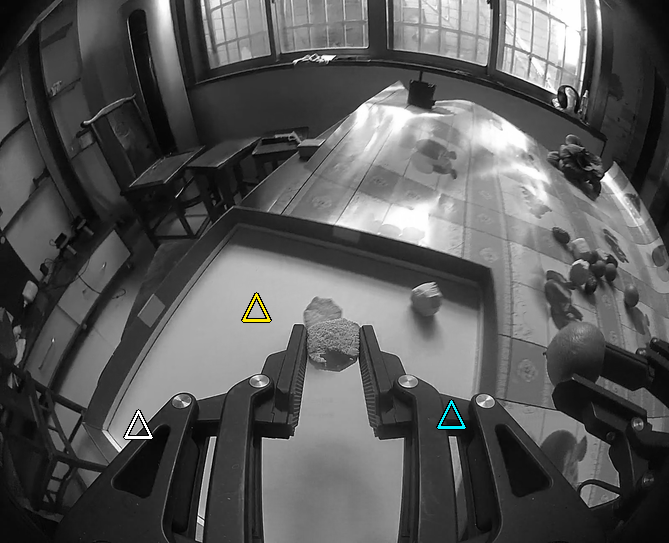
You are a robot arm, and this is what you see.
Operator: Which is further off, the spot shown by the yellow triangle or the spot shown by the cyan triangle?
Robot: spot shown by the yellow triangle
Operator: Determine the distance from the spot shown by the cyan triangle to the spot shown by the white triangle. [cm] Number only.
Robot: 21.2
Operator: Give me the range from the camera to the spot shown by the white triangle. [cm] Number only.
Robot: 13.1
